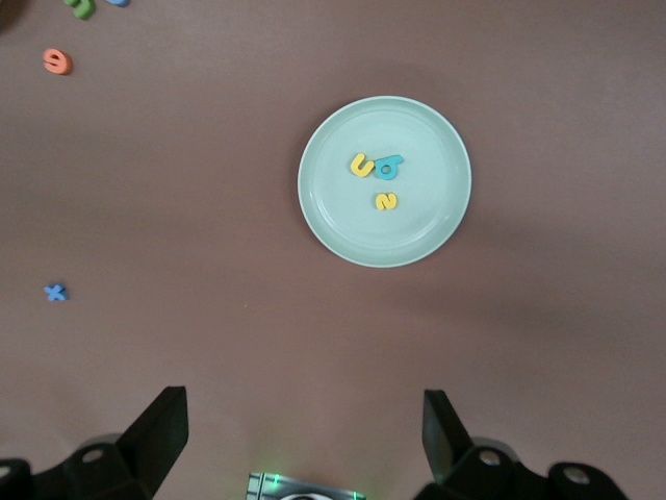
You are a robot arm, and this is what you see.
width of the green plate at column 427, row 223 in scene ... 20cm
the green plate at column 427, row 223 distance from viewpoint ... 49cm
